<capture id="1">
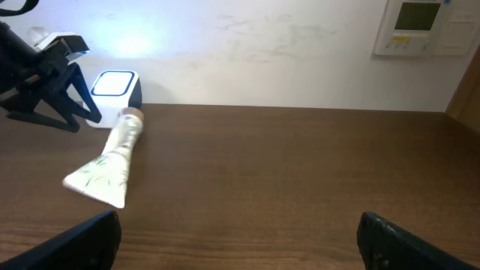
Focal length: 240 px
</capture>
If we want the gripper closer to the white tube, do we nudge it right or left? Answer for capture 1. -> left
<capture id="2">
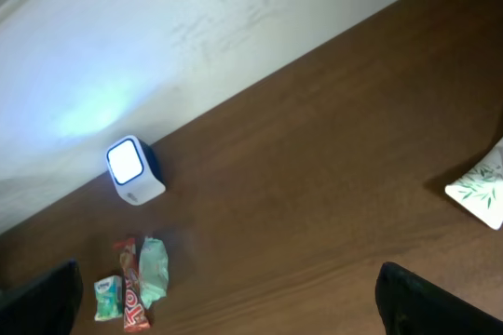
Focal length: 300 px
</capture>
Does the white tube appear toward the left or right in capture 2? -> right
